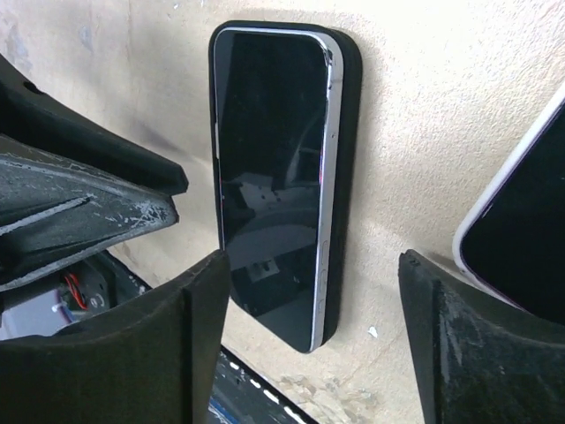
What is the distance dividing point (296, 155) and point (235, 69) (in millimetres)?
47

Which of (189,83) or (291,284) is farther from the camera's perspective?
(189,83)

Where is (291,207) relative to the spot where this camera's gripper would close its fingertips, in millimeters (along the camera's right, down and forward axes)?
(-8, -20, 19)

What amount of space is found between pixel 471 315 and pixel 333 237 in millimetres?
92

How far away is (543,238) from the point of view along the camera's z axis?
11.0 centimetres

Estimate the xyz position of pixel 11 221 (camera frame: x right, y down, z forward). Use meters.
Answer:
(-0.108, 0.004, 0.163)

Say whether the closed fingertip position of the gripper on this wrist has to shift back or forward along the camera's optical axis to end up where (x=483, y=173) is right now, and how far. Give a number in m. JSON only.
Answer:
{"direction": "back", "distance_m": 0.023}

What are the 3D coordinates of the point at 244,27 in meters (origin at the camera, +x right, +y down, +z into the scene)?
(-0.015, -0.074, 0.157)

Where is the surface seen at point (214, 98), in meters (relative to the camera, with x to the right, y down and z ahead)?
(-0.031, -0.053, 0.183)

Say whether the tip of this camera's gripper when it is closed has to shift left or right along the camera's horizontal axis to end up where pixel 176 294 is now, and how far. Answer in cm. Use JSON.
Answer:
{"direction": "left", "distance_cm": 4.0}

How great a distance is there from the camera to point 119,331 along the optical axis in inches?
2.95

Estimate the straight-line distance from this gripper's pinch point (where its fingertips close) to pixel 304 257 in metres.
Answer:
0.024

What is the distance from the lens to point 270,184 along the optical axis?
174 mm

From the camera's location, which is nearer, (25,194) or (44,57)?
(25,194)

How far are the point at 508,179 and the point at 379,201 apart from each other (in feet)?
0.178

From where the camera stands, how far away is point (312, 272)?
172 millimetres

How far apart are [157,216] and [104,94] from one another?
0.462 ft

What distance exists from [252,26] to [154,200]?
82 mm

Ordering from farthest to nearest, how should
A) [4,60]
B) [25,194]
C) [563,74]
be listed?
[4,60]
[25,194]
[563,74]

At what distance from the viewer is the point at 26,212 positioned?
0.539 feet

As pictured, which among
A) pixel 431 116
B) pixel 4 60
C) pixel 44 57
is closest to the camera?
pixel 431 116

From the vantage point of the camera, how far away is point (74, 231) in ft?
0.565

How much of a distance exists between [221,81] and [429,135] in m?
0.095

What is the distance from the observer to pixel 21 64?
0.336 metres

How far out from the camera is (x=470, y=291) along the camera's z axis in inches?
3.79

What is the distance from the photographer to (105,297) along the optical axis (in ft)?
1.206

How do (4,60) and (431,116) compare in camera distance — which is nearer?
(431,116)
